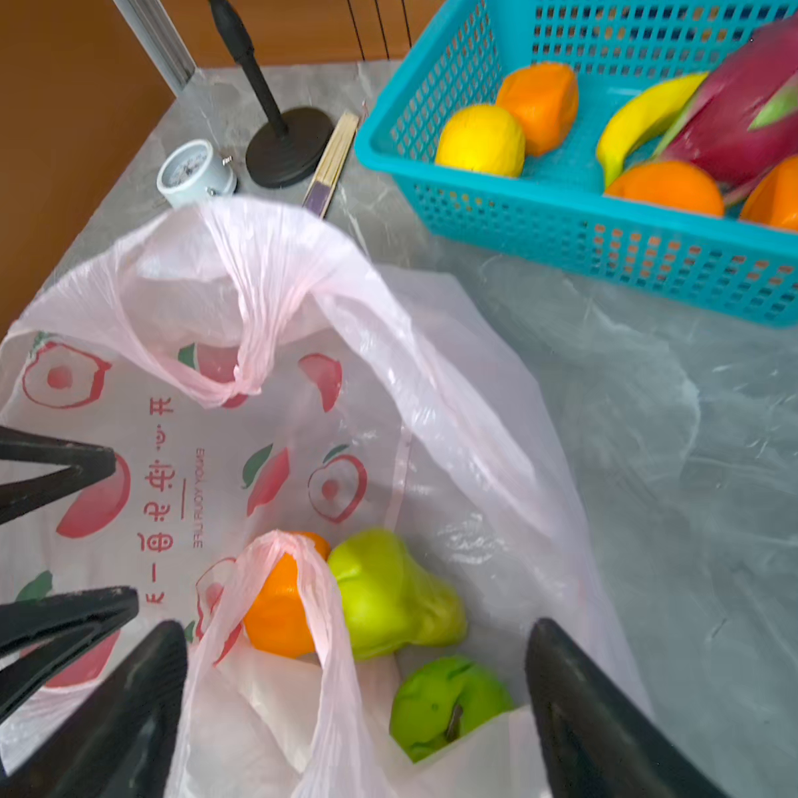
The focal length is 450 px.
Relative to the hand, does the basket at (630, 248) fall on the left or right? right
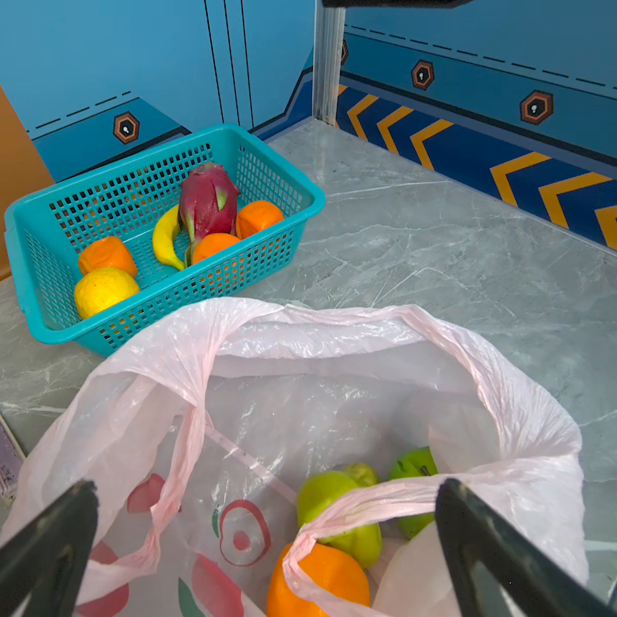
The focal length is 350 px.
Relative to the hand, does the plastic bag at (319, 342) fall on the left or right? right
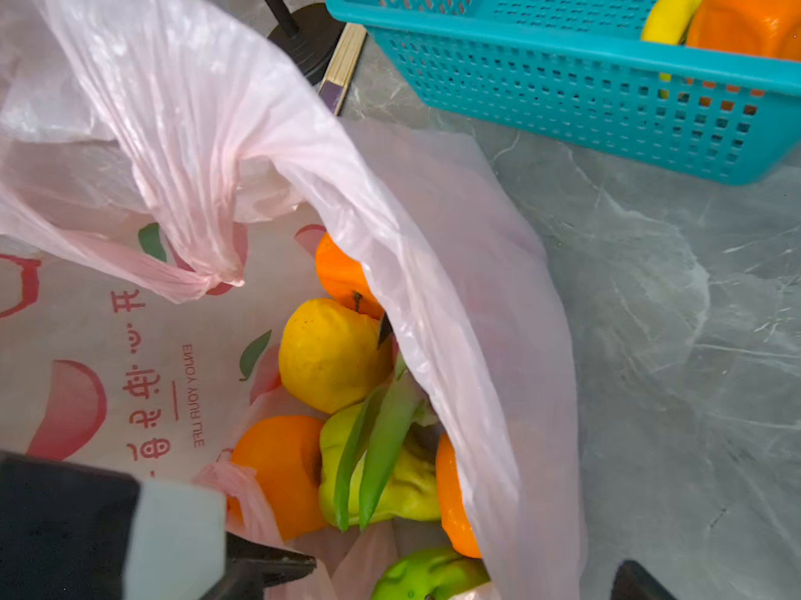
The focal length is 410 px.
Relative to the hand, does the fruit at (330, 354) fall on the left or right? left
